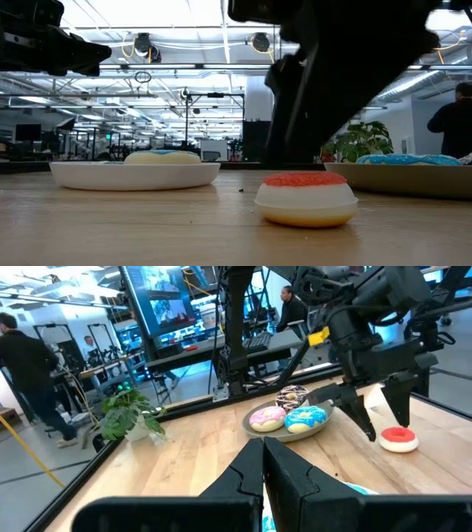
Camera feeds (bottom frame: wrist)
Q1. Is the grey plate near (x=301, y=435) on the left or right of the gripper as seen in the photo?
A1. right

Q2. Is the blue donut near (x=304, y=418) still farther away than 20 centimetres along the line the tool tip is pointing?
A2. yes

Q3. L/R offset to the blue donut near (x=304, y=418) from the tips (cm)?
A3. right: 11.6

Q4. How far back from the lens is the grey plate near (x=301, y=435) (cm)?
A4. 44.3

